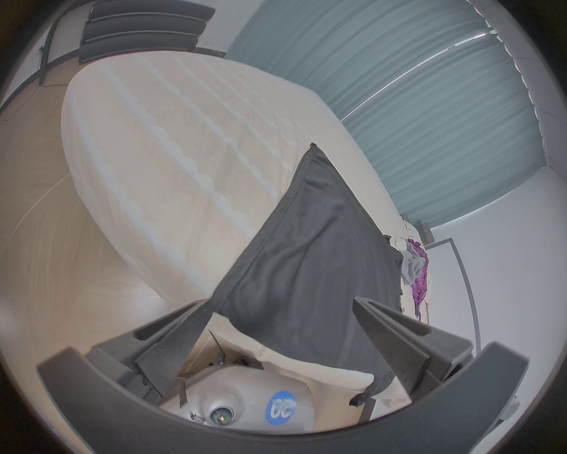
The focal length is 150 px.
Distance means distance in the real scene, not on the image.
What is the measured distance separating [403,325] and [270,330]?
132 millimetres

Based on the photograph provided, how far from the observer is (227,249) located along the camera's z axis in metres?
0.153

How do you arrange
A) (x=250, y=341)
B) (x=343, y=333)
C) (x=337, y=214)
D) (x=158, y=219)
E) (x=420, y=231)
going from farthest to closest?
(x=420, y=231) > (x=337, y=214) > (x=343, y=333) > (x=250, y=341) > (x=158, y=219)

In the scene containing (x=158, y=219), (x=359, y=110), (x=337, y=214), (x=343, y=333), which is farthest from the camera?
(x=359, y=110)

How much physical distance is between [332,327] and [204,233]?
0.210m

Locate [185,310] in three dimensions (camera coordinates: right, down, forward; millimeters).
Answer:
(-54, 46, 70)

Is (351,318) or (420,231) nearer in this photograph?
(351,318)

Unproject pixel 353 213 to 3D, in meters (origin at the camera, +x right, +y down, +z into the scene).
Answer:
(0.181, -0.035, 0.376)

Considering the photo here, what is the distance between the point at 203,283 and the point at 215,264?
0.071 ft

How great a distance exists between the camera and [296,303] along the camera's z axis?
0.170 meters

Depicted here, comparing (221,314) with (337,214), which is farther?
(337,214)

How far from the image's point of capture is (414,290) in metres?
0.672

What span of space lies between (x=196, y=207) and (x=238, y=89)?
0.336m

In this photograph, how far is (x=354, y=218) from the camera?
1.218ft

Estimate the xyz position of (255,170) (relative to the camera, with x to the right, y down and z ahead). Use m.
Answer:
(-0.041, -0.081, 0.215)

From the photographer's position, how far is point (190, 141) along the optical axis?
158 mm

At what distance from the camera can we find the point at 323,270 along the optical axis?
222 millimetres

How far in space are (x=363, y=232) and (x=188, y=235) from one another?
394 millimetres

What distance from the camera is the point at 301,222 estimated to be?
8.86 inches

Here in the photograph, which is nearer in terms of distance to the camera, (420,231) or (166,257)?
(166,257)

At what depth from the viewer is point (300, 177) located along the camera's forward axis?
0.905ft

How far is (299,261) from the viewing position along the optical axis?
0.643ft

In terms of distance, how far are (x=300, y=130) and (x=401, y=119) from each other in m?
1.438
